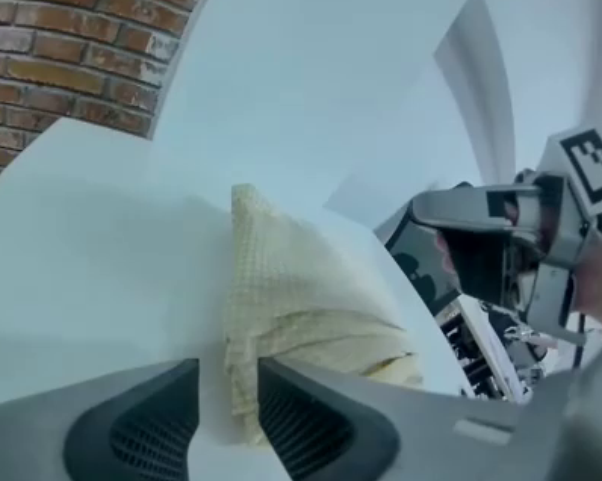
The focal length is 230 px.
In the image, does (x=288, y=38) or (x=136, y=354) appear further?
(x=288, y=38)

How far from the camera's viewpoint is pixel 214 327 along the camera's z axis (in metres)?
0.159

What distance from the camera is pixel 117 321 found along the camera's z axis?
109mm

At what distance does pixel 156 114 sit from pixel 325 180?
1.249 feet

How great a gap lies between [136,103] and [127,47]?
12.4 cm

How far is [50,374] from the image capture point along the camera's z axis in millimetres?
61

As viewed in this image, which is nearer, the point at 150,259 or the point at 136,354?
the point at 136,354

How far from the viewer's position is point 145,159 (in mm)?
259

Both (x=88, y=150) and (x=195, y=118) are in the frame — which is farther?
(x=195, y=118)

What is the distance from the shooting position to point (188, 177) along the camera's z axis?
0.963 feet

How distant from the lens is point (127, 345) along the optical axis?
10.5 centimetres

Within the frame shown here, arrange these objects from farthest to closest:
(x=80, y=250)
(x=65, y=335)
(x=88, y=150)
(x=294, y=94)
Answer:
(x=294, y=94) > (x=88, y=150) > (x=80, y=250) > (x=65, y=335)

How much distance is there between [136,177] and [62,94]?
38.0 centimetres

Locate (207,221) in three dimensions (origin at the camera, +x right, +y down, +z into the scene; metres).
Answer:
(-0.107, -0.023, 0.249)

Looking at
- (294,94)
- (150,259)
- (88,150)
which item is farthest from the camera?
(294,94)

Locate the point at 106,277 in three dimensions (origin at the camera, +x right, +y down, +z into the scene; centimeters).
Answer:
(-13.6, 2.7, 12.2)

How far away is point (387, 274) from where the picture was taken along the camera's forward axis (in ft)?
1.790

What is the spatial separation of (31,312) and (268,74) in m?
0.415

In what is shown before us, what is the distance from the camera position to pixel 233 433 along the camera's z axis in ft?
0.372

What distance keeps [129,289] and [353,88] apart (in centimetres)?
47.8

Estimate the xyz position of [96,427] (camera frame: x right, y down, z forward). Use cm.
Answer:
(-5.0, 5.1, 3.3)

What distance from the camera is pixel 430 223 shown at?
18.0 centimetres

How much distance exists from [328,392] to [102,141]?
0.370 meters
